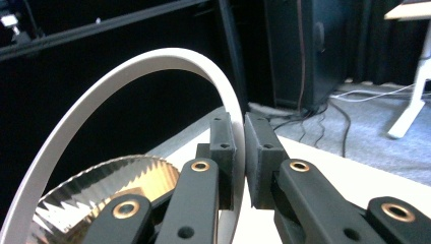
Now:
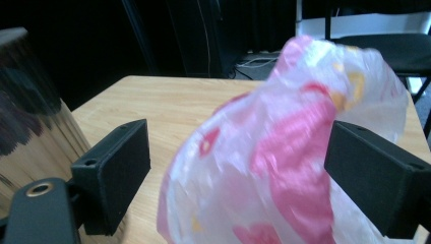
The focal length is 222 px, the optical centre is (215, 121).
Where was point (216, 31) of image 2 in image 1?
[315, 61]
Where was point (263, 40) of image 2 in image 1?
[369, 70]
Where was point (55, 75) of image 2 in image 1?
[161, 92]
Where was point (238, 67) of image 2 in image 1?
[331, 98]
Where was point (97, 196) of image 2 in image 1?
on the gripper
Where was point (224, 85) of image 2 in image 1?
[328, 162]
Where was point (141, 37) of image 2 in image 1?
[237, 61]
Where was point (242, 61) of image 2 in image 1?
[337, 91]
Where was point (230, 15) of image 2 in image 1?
[334, 44]
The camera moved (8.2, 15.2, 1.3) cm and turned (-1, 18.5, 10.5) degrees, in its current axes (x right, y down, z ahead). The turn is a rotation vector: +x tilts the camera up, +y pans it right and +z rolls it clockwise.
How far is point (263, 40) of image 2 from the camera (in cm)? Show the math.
In image 1: (369, 70)
Lens distortion: small
Corrected for the turn = (369, 70) rotated by (1, -18.5, -10.5) degrees = (270, 56)
Disparity in y = 56 - 40 = 16 px
Pixels from centre = 56 - 121 = -65 px
Depth = (focal length * move down - pixels from centre * move ahead) / disparity = (222 * 15.2 - (-65) * 1.3) / 16 = (3374.4 - (-84.5)) / 16 = 3458.9 / 16 = 216.2 cm
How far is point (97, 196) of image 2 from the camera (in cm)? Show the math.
In image 1: it moves with the camera, so can't triangulate
Depth ≈ 6.5 cm
